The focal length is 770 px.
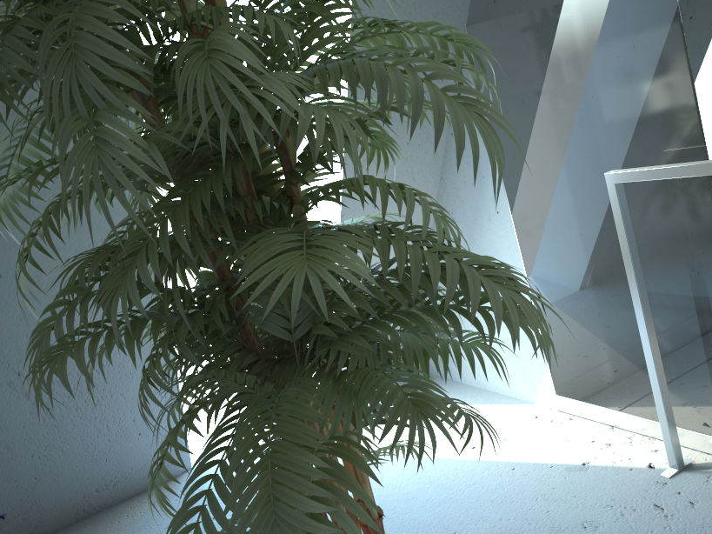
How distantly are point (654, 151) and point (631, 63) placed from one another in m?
0.24

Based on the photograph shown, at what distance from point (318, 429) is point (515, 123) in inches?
58.6

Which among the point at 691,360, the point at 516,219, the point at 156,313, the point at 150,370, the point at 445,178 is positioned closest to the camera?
the point at 150,370

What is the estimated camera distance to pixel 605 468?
2.27m

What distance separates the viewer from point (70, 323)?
1.15 m

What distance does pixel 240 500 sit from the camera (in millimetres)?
942

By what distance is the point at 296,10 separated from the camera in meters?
1.27

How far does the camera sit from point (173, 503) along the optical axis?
9.48 ft

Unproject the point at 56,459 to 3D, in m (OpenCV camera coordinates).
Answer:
(-1.05, 0.68, 2.70)

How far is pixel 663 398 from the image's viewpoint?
211cm

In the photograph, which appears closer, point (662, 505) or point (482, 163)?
point (662, 505)

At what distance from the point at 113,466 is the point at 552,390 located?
1.65 metres

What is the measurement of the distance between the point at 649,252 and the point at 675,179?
242 mm

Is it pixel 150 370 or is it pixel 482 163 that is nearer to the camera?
pixel 150 370

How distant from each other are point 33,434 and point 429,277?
1967mm

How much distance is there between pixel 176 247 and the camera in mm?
1160

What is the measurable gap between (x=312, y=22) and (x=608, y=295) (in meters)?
1.44

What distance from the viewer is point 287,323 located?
1223 millimetres

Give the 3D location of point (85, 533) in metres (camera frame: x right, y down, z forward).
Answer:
(-1.00, 0.99, 2.85)

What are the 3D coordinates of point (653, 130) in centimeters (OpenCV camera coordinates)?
(77, -35, 200)

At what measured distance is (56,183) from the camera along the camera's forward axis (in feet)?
6.73

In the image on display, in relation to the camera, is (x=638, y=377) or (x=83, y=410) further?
(x=83, y=410)

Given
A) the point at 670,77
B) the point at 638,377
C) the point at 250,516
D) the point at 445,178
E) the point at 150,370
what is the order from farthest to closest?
the point at 445,178 > the point at 638,377 > the point at 670,77 > the point at 150,370 > the point at 250,516
